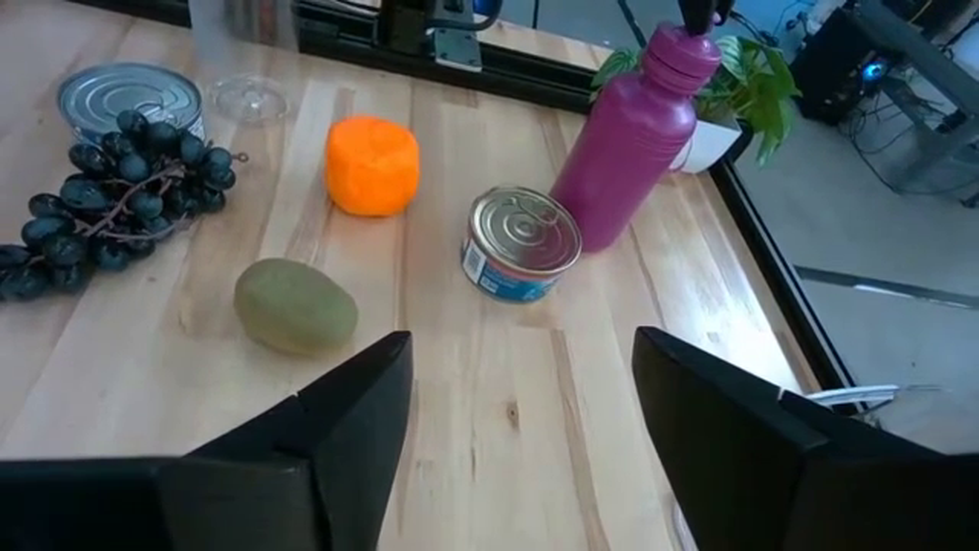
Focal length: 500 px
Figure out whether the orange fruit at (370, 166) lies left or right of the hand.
left
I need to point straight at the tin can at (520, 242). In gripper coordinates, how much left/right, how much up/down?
right by 0.013 m, down by 0.051 m
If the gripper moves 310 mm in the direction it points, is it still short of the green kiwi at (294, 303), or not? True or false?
false
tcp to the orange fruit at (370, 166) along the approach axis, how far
approximately 0.254 m
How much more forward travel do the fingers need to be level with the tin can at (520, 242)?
approximately 0.247 m
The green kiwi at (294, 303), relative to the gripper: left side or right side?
left
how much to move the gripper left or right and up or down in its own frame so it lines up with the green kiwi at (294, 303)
left by 0.118 m, down by 0.059 m
